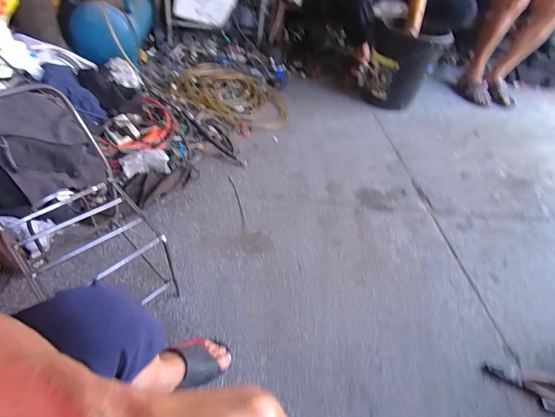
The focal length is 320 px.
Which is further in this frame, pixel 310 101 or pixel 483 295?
pixel 310 101

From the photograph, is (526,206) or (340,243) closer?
(340,243)

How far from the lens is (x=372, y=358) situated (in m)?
0.763

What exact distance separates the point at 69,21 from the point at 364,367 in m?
1.546

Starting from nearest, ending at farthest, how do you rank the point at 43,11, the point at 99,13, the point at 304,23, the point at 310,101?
the point at 43,11, the point at 99,13, the point at 310,101, the point at 304,23

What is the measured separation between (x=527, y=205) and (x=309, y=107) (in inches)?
35.34

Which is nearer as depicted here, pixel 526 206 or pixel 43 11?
pixel 43 11

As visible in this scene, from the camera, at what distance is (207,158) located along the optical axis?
3.738 ft

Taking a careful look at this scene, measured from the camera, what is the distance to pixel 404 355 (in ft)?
2.561

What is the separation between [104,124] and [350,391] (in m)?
0.997

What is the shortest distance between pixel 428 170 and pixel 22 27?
1.569m

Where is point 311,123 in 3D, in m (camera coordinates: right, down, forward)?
(0.139, -0.365, 1.397)

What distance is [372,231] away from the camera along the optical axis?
1029mm

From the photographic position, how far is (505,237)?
3.655 ft

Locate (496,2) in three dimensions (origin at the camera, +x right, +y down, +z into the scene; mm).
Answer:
(1032, -983, 1659)

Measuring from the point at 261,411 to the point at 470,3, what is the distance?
203.4 cm

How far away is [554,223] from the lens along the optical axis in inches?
47.18

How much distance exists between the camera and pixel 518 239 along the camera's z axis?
1.117 m

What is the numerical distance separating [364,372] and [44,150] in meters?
0.944

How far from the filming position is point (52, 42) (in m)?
1.096

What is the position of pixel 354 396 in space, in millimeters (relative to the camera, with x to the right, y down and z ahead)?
(158, 394, 699)

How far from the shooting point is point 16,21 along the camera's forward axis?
3.347 feet

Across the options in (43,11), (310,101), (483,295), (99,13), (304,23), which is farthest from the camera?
(304,23)
